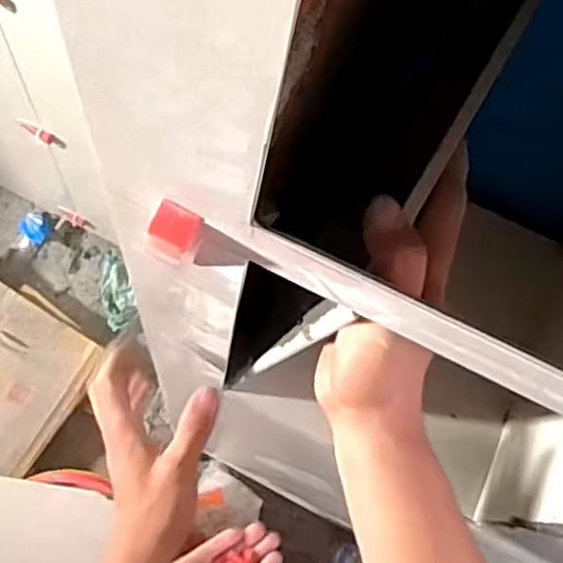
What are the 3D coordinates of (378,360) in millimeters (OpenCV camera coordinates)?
(46, 37, 344)

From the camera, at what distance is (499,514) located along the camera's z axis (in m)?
0.65

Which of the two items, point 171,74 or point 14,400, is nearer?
point 171,74

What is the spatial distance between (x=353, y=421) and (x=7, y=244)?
137.0 cm

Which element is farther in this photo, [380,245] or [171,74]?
[380,245]

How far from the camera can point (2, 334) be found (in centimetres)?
143.6

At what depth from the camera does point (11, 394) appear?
4.632 ft

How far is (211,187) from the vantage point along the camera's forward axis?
27.3cm

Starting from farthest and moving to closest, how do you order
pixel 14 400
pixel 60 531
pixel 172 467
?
pixel 14 400, pixel 60 531, pixel 172 467

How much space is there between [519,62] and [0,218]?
133.5 cm

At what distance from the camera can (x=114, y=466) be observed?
1.655 ft

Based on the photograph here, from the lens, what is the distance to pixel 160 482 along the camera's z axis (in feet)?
1.56

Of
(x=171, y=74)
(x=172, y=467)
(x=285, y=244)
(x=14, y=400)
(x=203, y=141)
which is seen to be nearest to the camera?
(x=171, y=74)

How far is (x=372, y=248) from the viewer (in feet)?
1.10

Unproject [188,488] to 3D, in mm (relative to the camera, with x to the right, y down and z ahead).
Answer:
(-65, 140, 484)

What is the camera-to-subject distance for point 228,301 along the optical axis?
40.4 centimetres

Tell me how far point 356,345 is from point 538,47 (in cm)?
30.5

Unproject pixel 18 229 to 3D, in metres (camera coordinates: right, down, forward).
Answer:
(-0.607, -0.119, 1.536)

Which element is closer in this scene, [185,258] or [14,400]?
[185,258]

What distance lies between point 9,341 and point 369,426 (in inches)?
49.06

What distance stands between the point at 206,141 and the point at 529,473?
0.48 metres

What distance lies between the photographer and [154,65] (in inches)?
8.31

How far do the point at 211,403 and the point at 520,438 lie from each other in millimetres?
321
